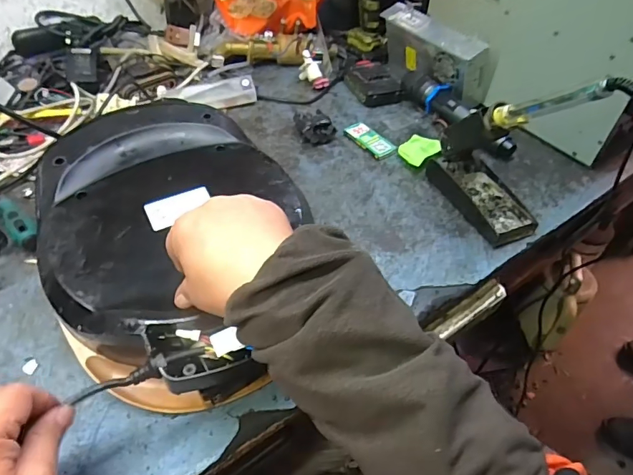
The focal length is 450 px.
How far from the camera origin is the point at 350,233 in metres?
0.596

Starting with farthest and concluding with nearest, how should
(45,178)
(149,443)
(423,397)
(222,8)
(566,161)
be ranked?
(222,8), (566,161), (45,178), (149,443), (423,397)

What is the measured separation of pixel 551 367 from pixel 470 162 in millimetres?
992

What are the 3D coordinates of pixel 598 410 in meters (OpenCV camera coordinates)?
(0.808, 0.496, 1.288)

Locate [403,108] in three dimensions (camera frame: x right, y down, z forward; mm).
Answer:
(158, -235, 816)

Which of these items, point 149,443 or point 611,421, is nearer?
point 149,443

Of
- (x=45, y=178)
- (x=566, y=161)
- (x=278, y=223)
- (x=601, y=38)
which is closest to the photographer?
(x=278, y=223)

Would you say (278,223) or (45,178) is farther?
(45,178)

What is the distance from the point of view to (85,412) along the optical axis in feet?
1.391

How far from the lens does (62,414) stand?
34.1 centimetres

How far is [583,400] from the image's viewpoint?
1.307 m

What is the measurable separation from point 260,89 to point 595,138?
570 millimetres

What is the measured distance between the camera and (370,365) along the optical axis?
0.281 m

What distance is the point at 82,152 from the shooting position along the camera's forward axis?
1.601 ft

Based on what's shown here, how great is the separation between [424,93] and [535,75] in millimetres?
173

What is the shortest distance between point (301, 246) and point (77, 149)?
0.330m

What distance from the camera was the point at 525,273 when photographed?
2.652 ft

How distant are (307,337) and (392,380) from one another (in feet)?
0.188

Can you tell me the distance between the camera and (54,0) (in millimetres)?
805

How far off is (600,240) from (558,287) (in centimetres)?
18.2

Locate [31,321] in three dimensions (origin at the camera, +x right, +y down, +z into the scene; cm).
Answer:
(-31.2, 9.2, 49.2)

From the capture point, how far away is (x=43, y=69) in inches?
31.16

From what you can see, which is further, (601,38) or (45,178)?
(601,38)
